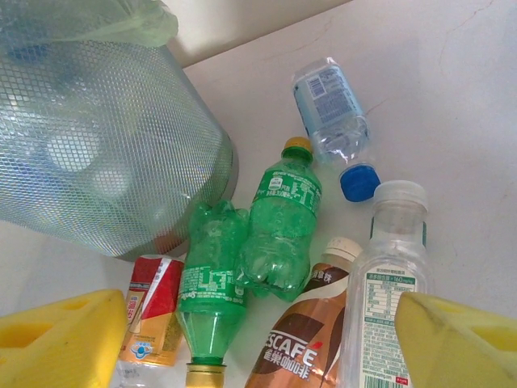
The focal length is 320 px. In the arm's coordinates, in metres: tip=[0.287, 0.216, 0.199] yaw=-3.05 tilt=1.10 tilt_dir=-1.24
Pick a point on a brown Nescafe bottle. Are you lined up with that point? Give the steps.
Brown Nescafe bottle: pixel (299, 357)
Going straight down, the gripper lands at: (349, 355)
Error right in the picture: about -0.032 m
Error up in the picture: about 0.000 m
Picture right, in the arm's axes = (cos(yaw), sin(yaw)) = (cos(-3.05), sin(-3.05)) = (-0.996, -0.091)
Picture up, in the arm's axes = (-sin(yaw), cos(yaw)) = (0.091, -0.996)
Move = error right * picture right + error up * picture up = -0.032 * (-0.996, -0.091) + 0.000 * (0.091, -0.996) = (0.032, 0.003) m
New position = tip + move = (0.287, 0.216) + (0.032, 0.003) = (0.319, 0.219) m
Distance to move = sqrt(0.032^2 + 0.003^2) = 0.032 m
Lined up (within 0.02 m)? 0.032 >= 0.02, so no
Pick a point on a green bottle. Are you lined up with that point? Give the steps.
Green bottle: pixel (211, 310)
Going straight down, the gripper lands at: (349, 355)
Error right in the picture: about -0.105 m
Error up in the picture: about 0.037 m
Picture right, in the arm's axes = (cos(yaw), sin(yaw)) = (cos(-3.05), sin(-3.05)) = (-0.996, -0.091)
Picture up, in the arm's axes = (-sin(yaw), cos(yaw)) = (0.091, -0.996)
Move = error right * picture right + error up * picture up = -0.105 * (-0.996, -0.091) + 0.037 * (0.091, -0.996) = (0.108, -0.027) m
New position = tip + move = (0.287, 0.216) + (0.108, -0.027) = (0.395, 0.189) m
Distance to move = sqrt(0.108^2 + (-0.027)^2) = 0.111 m
Lined up (within 0.02 m)? 0.111 >= 0.02, so no
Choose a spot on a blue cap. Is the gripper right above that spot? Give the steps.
Blue cap: pixel (359, 181)
Going straight down, the gripper lands at: (349, 355)
Error right in the picture: about 0.024 m
Error up in the picture: about 0.134 m
Picture right, in the arm's axes = (cos(yaw), sin(yaw)) = (cos(-3.05), sin(-3.05)) = (-0.996, -0.091)
Picture up, in the arm's axes = (-sin(yaw), cos(yaw)) = (0.091, -0.996)
Move = error right * picture right + error up * picture up = 0.024 * (-0.996, -0.091) + 0.134 * (0.091, -0.996) = (-0.012, -0.136) m
New position = tip + move = (0.287, 0.216) + (-0.012, -0.136) = (0.275, 0.080) m
Distance to move = sqrt((-0.012)^2 + (-0.136)^2) = 0.137 m
Lined up (within 0.02 m)? 0.137 >= 0.02, so no
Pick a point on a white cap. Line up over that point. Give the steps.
White cap: pixel (393, 190)
Going straight down, the gripper lands at: (349, 355)
Error right in the picture: about 0.049 m
Error up in the picture: about 0.114 m
Picture right, in the arm's axes = (cos(yaw), sin(yaw)) = (cos(-3.05), sin(-3.05)) = (-0.996, -0.091)
Picture up, in the arm's axes = (-sin(yaw), cos(yaw)) = (0.091, -0.996)
Move = error right * picture right + error up * picture up = 0.049 * (-0.996, -0.091) + 0.114 * (0.091, -0.996) = (-0.038, -0.118) m
New position = tip + move = (0.287, 0.216) + (-0.038, -0.118) = (0.249, 0.098) m
Distance to move = sqrt((-0.038)^2 + (-0.118)^2) = 0.124 m
Lined up to begin with (within 0.02 m)? 0.124 >= 0.02, so no
